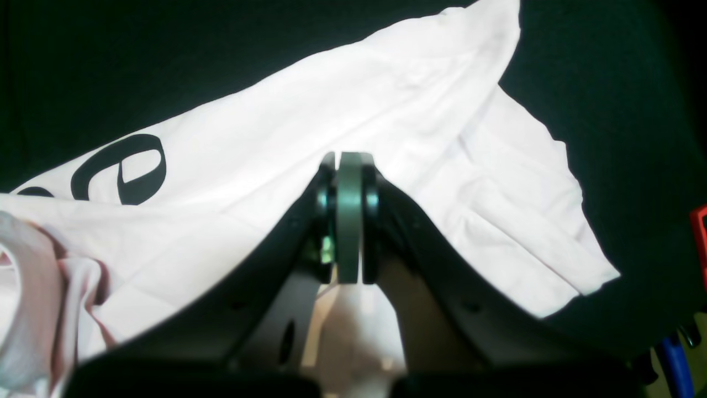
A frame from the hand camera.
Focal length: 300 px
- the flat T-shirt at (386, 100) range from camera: 179 mm
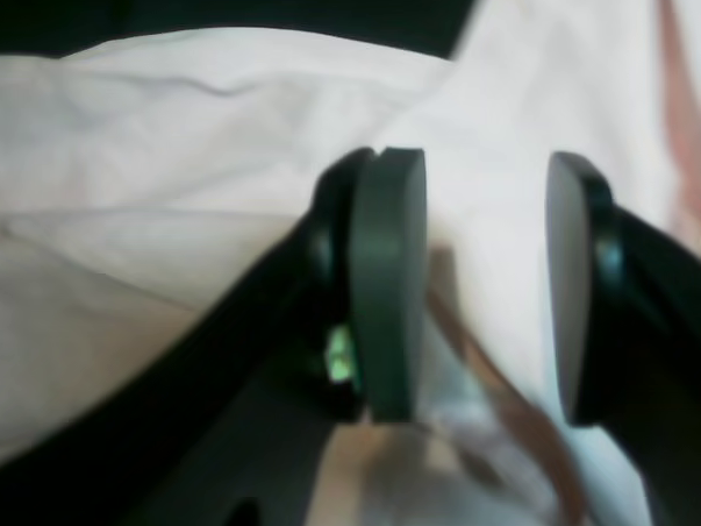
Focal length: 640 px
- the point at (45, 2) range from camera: 283 mm
